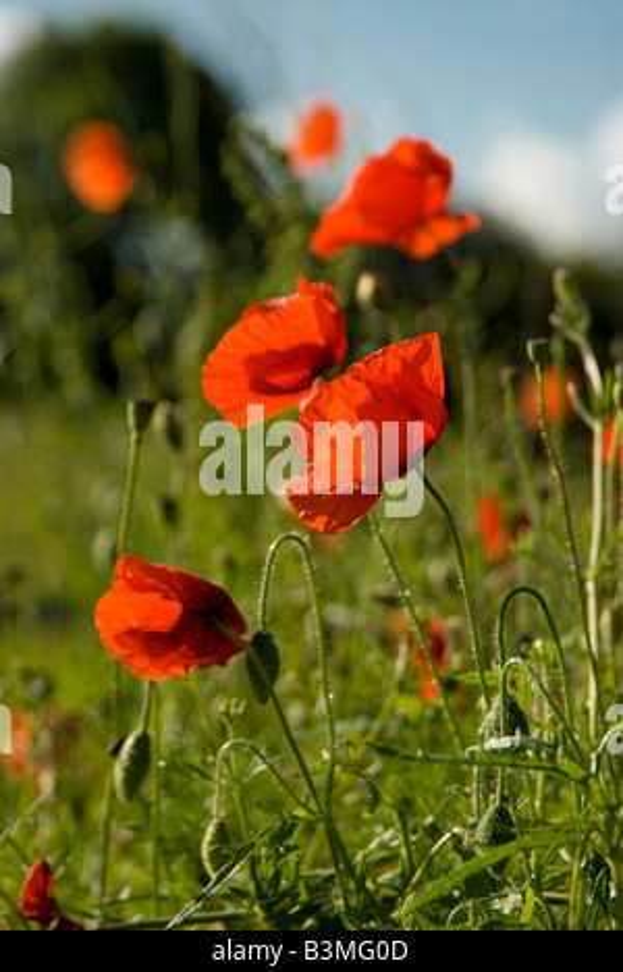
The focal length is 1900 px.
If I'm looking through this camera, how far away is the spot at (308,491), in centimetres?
52 centimetres
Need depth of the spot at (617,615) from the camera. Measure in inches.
26 inches
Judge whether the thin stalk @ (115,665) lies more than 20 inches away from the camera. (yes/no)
yes
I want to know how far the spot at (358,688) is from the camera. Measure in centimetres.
76 centimetres
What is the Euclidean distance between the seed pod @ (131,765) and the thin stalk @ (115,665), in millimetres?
61 millimetres
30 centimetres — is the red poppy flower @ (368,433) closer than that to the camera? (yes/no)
no
